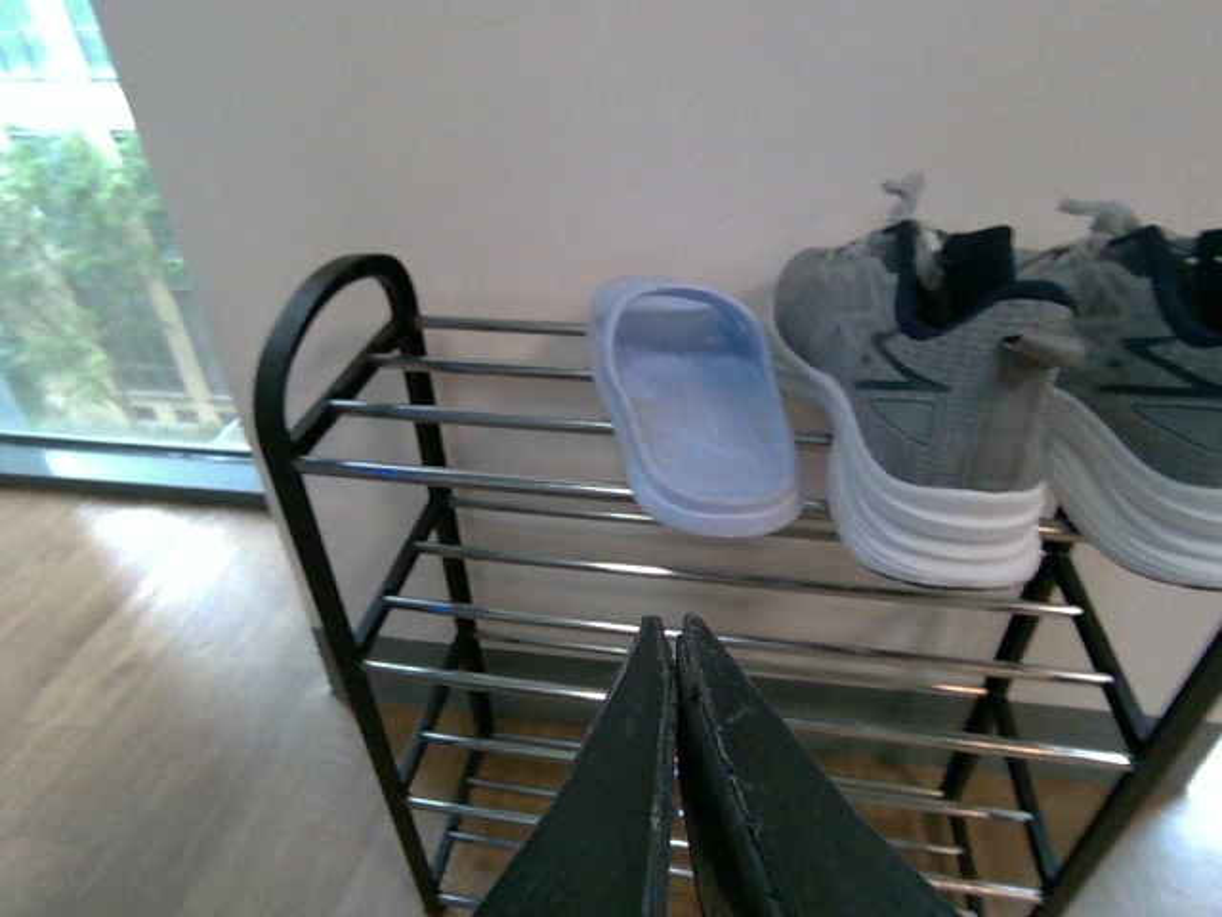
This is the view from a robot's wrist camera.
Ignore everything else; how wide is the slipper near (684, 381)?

0.088 m.

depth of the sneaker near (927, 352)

0.274 m.

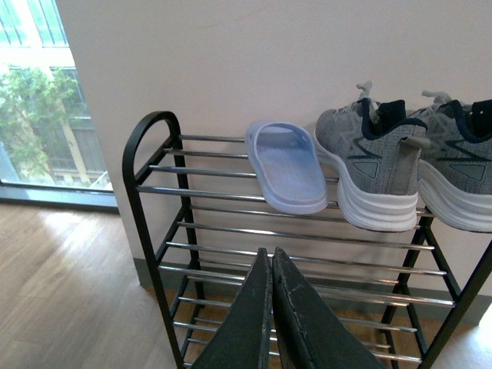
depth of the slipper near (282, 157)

0.448 m.

